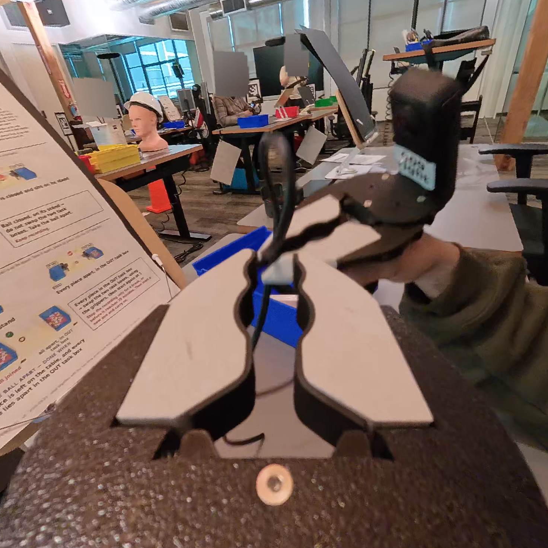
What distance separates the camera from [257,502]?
47 mm

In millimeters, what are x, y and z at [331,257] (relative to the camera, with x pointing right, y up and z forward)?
(41, 12, 217)

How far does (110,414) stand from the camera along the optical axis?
0.063m

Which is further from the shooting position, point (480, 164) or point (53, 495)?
point (480, 164)

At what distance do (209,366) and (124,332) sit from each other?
0.396 meters

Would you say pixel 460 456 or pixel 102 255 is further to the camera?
pixel 102 255

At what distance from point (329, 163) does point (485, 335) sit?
141.8 cm

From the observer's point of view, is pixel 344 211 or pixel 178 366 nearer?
pixel 178 366

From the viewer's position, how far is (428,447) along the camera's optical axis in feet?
0.187

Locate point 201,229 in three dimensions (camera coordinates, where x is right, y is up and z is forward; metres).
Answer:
(-0.711, 0.430, 2.933)

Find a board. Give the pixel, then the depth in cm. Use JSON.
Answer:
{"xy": [16, 231], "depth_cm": 36.6}

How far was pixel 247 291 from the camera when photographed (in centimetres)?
9.9

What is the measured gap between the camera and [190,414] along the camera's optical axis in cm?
6.3

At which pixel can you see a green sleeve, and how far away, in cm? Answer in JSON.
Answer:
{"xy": [500, 327], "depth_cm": 28.3}

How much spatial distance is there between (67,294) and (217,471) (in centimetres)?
42.1

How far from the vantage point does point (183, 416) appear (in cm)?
6.2

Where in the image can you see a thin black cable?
(281, 192)

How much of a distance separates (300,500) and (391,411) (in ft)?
0.090

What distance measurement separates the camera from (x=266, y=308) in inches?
9.18

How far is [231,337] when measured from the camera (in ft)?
0.267
